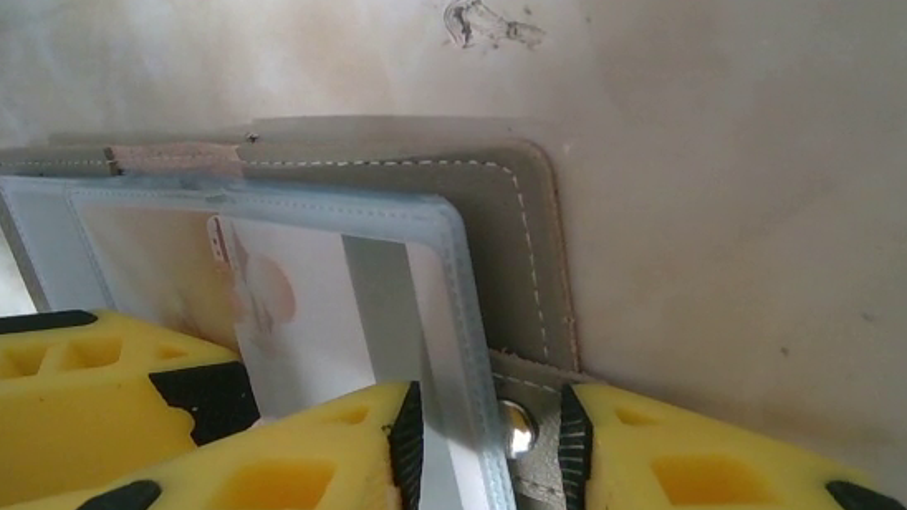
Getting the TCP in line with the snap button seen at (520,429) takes 0.4 cm right and 0.4 cm down.
